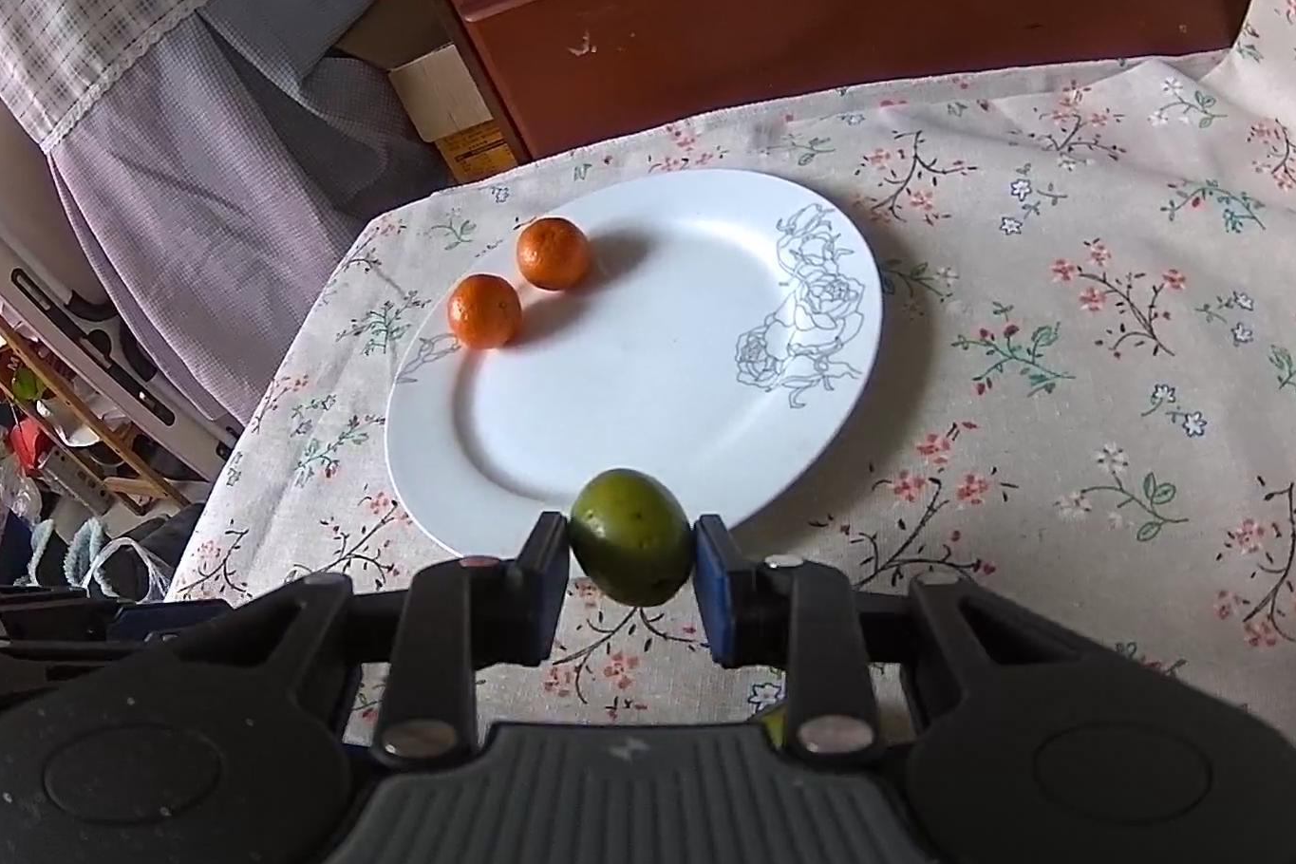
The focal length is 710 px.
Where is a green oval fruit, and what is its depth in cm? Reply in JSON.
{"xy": [628, 529], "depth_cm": 13.6}
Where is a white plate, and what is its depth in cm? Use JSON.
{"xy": [712, 348], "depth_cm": 26.6}
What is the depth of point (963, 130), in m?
0.29
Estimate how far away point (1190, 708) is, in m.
0.05
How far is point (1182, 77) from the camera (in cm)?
24.8
